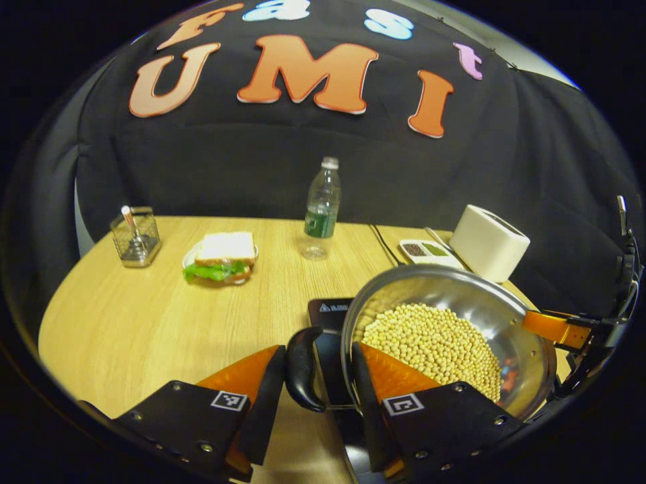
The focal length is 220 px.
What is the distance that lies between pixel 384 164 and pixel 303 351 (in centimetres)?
62.7

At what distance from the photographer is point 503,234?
35.4cm

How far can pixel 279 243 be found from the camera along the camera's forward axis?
0.472m

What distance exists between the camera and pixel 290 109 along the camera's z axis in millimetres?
466

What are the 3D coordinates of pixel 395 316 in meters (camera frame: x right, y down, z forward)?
(0.076, 0.089, 0.204)

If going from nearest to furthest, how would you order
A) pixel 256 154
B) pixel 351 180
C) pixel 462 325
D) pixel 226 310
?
pixel 462 325
pixel 226 310
pixel 256 154
pixel 351 180

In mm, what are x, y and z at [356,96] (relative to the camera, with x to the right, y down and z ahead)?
(92, -460, 462)

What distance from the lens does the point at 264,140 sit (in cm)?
51.0

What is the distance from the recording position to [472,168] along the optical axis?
25.17 inches

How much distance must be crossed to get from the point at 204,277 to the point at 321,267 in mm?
221

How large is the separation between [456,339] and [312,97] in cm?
64.8

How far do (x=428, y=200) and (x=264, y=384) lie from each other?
30.87 inches

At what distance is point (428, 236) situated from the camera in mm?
613

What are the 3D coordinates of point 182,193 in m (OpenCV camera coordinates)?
(-0.438, -0.175, 0.549)

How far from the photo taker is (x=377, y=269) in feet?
1.401

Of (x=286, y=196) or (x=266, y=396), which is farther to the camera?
(x=286, y=196)

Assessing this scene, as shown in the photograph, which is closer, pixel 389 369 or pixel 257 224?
pixel 389 369

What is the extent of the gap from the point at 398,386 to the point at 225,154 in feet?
2.102

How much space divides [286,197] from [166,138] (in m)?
0.449

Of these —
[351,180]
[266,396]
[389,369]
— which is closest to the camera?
[266,396]

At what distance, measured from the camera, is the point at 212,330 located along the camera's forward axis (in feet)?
0.800

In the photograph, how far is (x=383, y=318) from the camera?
0.661 feet

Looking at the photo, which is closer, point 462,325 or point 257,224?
point 462,325
